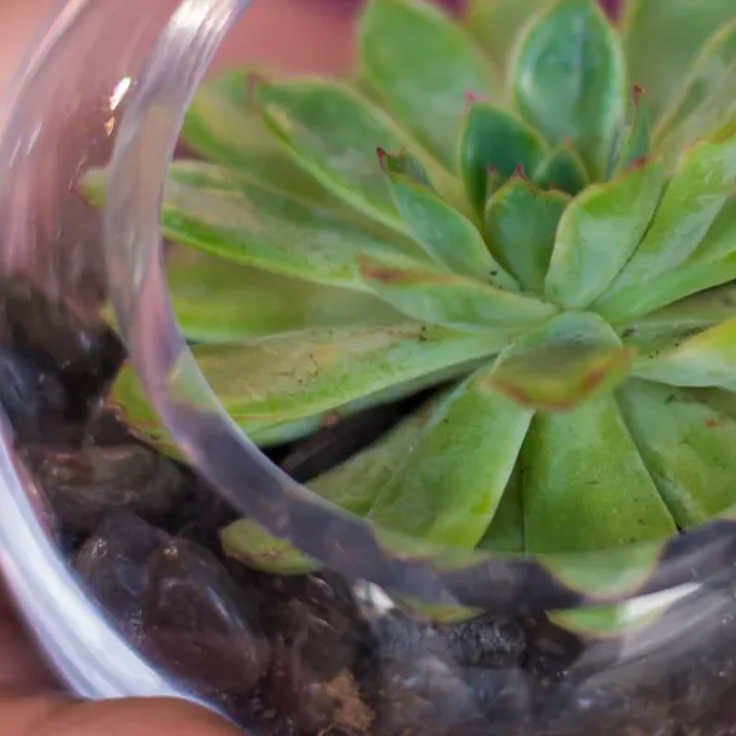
### From where this photo was taken, how far away is the dark pebble seen at (174, 605)?
0.199m

